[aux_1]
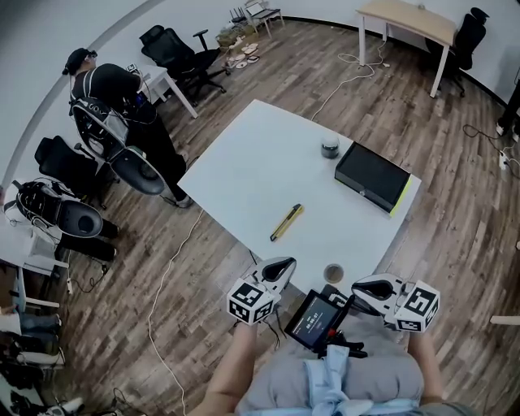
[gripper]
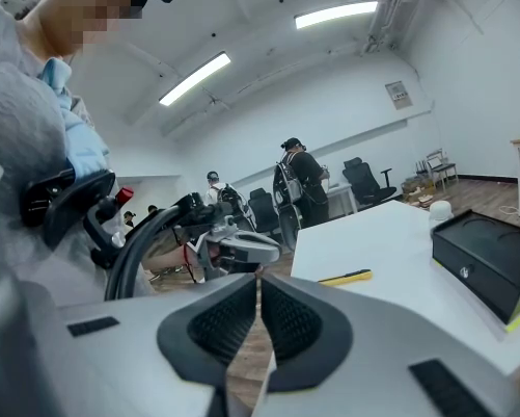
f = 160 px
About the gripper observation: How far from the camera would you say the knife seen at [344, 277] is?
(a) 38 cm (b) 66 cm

(a)

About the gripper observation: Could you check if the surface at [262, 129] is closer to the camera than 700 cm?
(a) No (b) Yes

(b)

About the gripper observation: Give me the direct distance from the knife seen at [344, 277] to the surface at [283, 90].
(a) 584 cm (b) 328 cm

(b)

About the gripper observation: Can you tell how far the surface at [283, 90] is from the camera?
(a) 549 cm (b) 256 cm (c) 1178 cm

(b)

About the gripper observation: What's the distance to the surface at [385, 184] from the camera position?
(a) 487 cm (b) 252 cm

(b)

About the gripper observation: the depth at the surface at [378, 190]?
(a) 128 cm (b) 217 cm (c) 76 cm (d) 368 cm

(b)

